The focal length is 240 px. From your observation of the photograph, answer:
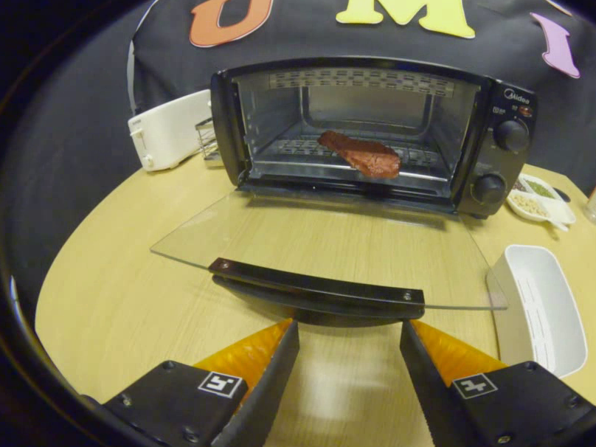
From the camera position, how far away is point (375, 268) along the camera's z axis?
0.680 ft

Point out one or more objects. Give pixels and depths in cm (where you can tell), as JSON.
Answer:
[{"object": "wooden table", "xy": [119, 293]}, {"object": "toaster oven", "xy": [377, 135], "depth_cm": 39.5}]

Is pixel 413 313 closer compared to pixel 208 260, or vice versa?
pixel 413 313

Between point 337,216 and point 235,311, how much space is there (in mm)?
170

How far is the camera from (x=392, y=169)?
23.6 cm

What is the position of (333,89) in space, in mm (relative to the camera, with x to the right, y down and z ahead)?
(51, -296, 385)

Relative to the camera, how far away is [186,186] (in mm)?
396

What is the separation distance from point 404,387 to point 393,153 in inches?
10.61

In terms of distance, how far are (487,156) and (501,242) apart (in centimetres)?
12.4

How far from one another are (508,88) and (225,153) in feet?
1.090

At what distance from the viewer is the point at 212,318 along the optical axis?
18.5 cm

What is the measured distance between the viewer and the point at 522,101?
0.115m

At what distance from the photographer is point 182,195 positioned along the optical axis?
37.4 centimetres

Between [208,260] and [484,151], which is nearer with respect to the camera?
[484,151]

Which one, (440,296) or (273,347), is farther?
(440,296)

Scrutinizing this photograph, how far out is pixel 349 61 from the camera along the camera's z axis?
0.168 metres

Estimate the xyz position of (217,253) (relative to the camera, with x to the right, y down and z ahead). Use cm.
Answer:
(-9.1, 3.7, 25.4)

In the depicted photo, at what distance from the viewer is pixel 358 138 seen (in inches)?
15.66
